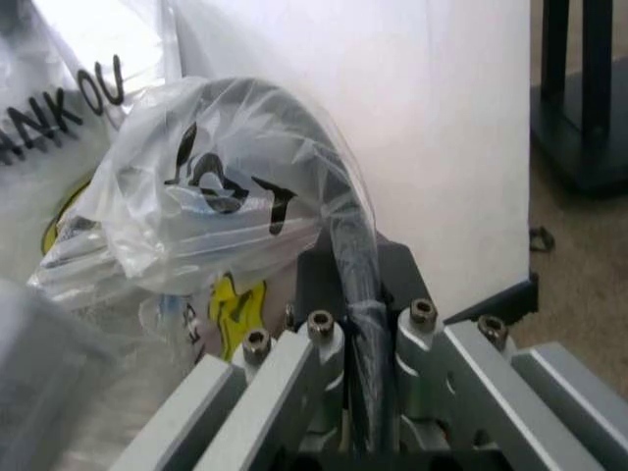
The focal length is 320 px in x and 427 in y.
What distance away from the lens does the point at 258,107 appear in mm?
125

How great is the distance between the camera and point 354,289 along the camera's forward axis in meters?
0.101

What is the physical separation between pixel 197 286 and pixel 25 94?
0.904 feet

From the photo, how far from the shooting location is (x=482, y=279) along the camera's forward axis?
48.9 cm

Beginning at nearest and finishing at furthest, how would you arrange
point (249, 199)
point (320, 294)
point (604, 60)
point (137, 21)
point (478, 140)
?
point (320, 294) → point (249, 199) → point (137, 21) → point (478, 140) → point (604, 60)

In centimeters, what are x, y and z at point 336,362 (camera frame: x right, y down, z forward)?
(0.7, 2.6, 8.9)

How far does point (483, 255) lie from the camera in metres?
0.474

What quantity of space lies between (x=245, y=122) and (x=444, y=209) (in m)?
0.376

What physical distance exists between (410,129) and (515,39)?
143mm

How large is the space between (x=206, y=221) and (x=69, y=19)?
9.74 inches

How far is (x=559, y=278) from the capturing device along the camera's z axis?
0.547 meters

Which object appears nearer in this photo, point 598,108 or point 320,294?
point 320,294

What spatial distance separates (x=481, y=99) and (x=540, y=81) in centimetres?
66.3

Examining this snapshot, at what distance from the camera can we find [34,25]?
286 millimetres

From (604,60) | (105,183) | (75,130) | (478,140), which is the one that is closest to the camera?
(105,183)

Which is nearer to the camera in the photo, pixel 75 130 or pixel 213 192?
pixel 213 192

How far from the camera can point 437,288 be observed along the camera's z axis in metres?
0.483

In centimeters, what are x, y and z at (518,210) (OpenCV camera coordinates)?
(30.4, -3.1, 45.6)

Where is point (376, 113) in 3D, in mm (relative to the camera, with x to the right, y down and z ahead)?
(79, -112, 377)

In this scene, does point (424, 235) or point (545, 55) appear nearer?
point (424, 235)

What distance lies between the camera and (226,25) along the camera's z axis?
12.78 inches

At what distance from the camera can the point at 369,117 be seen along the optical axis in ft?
1.239

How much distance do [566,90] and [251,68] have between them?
0.897 meters
